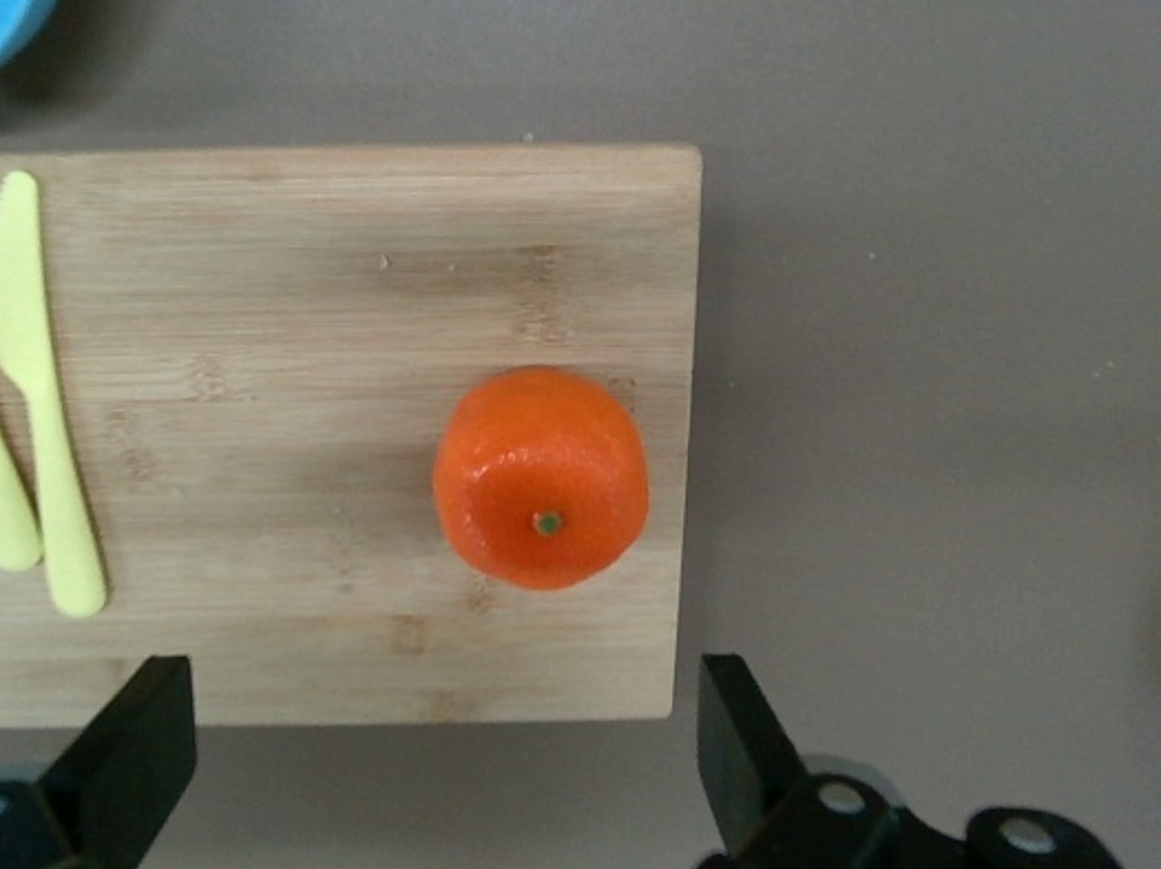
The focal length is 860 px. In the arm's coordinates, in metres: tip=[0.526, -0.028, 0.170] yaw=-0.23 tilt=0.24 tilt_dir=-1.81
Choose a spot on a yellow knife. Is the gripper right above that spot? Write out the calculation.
Yellow knife: at (21, 334)
Where the gripper would land: (471, 418)
Gap right in the picture ≈ -0.161 m
Gap up in the picture ≈ 0.022 m
Picture right, in the arm's axes = (cos(yaw), sin(yaw)) = (cos(-0.23), sin(-0.23)) = (0.974, -0.228)
Picture up, in the arm's axes = (-sin(yaw), cos(yaw)) = (0.228, 0.974)
Move = gap right × picture right + gap up × picture up = -0.161 × (0.974, -0.228) + 0.022 × (0.228, 0.974) = (-0.152, 0.058) m
Goal = tip + move = (0.526, -0.028) + (-0.152, 0.058) = (0.374, 0.030) m
Length of the move = √((-0.152)² + 0.058²) = 0.163 m
Lined up (within 0.02 m)? 0.163 ≥ 0.02, so no
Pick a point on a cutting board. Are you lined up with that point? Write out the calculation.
Cutting board: at (277, 317)
Where the gripper would land: (471, 418)
Gap right in the picture ≈ -0.069 m
Gap up in the picture ≈ 0.025 m
Picture right, in the arm's axes = (cos(yaw), sin(yaw)) = (cos(-0.23), sin(-0.23)) = (0.974, -0.228)
Picture up, in the arm's axes = (-sin(yaw), cos(yaw)) = (0.228, 0.974)
Move = gap right × picture right + gap up × picture up = -0.069 × (0.974, -0.228) + 0.025 × (0.228, 0.974) = (-0.062, 0.040) m
Goal = tip + move = (0.526, -0.028) + (-0.062, 0.040) = (0.464, 0.012) m
Length of the move = √((-0.062)² + 0.040²) = 0.074 m
Lined up (within 0.02 m)? 0.074 ≥ 0.02, so no
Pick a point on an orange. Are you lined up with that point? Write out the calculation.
Orange: at (542, 467)
Where the gripper would land: (471, 418)
Gap right in the picture ≈ 0.023 m
Gap up in the picture ≈ -0.009 m
Picture right, in the arm's axes = (cos(yaw), sin(yaw)) = (cos(-0.23), sin(-0.23)) = (0.974, -0.228)
Picture up, in the arm's axes = (-sin(yaw), cos(yaw)) = (0.228, 0.974)
Move = gap right × picture right + gap up × picture up = 0.023 × (0.974, -0.228) + (-0.009) × (0.228, 0.974) = (0.020, -0.014) m
Goal = tip + move = (0.526, -0.028) + (0.020, -0.014) = (0.546, -0.042) m
Length of the move = √(0.020² + (-0.014)²) = 0.024 m
Lined up (within 0.02 m)? 0.024 ≥ 0.02, so no
